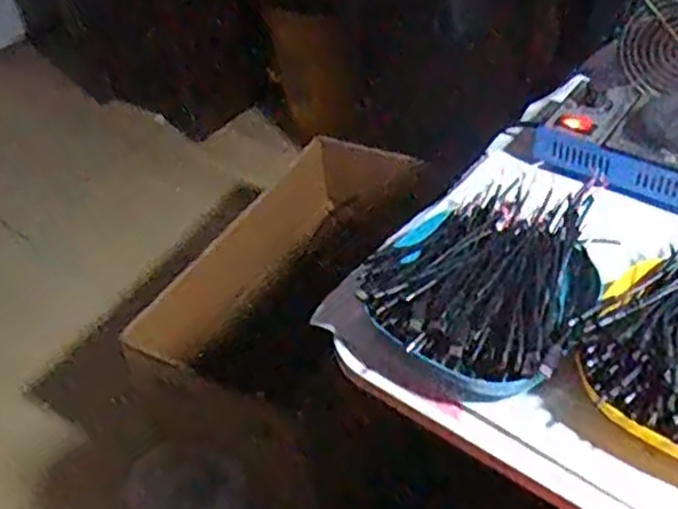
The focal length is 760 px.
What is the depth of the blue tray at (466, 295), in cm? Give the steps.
Edges: (360, 291), (600, 291)
Actual span ≈ 15.8 cm
Span in the image = 600 - 360 = 240 px
Depth = focal length · actual span / span in the image = 760 · 15.8 / 240 = 50.0 cm
